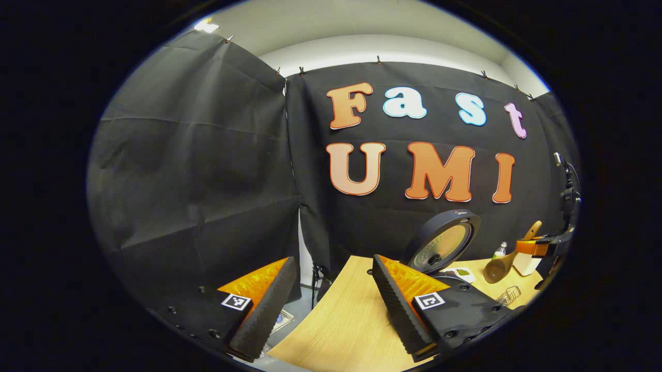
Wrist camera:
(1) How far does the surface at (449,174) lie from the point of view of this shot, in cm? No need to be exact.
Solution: 66 centimetres.
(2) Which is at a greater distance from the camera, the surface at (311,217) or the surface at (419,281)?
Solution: The surface at (311,217).
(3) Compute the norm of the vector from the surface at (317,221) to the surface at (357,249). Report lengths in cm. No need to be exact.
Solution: 33 centimetres.
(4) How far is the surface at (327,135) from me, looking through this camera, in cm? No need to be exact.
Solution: 92 centimetres.
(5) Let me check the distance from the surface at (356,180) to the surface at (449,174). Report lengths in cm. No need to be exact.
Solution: 50 centimetres.
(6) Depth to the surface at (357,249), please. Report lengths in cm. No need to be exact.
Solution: 97 centimetres.
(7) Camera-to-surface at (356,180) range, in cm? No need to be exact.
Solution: 88 centimetres.
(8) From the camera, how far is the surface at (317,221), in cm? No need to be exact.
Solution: 106 centimetres.
